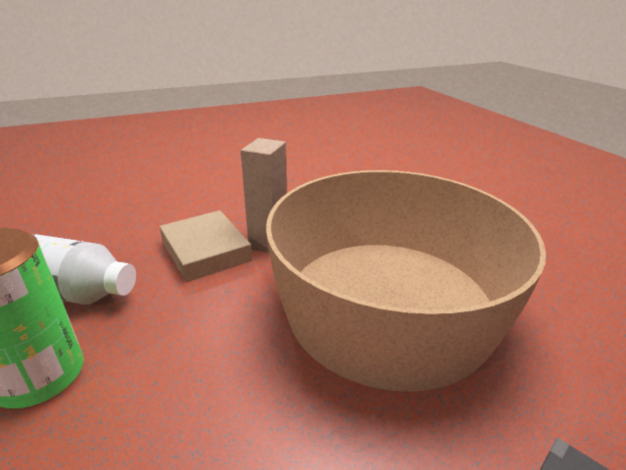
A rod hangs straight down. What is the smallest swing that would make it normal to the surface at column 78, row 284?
77 degrees.

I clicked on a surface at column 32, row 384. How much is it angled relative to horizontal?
90 degrees.

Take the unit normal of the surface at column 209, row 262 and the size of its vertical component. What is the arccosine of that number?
89 degrees.

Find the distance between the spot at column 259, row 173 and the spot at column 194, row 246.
0.108 m.

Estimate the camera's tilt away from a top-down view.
58 degrees.

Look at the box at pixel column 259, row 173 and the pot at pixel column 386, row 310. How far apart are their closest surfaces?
0.033 m.

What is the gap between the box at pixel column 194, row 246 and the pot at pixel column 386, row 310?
0.055 m.

